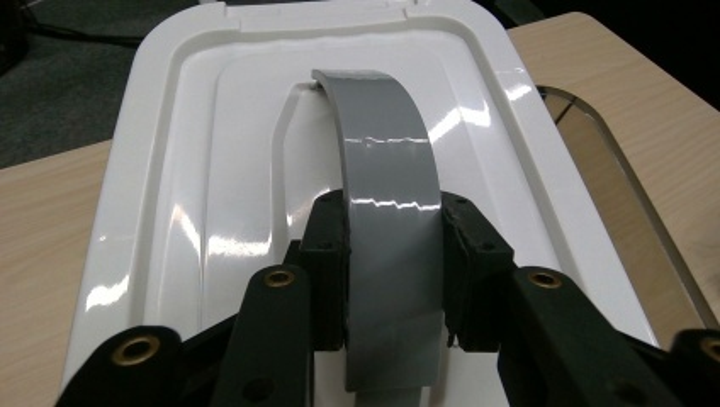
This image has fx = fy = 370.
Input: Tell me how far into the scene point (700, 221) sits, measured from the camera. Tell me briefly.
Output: Estimated at 37.9 centimetres.
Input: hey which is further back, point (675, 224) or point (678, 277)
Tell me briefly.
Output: Point (675, 224) is further.
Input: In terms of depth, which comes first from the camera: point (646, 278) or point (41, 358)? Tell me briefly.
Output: Point (646, 278) is nearer the lens.
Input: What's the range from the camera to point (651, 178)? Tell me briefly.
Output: I'd say 40.2 centimetres.
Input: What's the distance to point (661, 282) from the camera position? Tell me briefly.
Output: Estimated at 19.8 centimetres.
